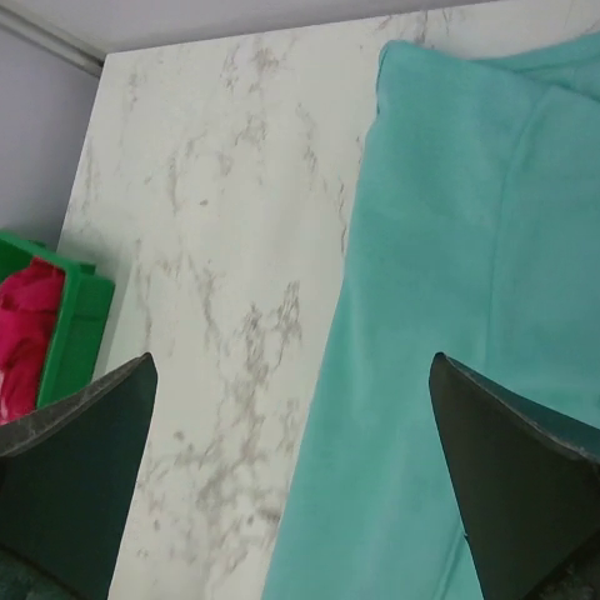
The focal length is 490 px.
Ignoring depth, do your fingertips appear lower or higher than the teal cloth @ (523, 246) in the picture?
Lower.

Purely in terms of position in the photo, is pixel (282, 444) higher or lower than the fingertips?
Lower.

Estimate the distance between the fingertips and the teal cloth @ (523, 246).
20.7 centimetres.

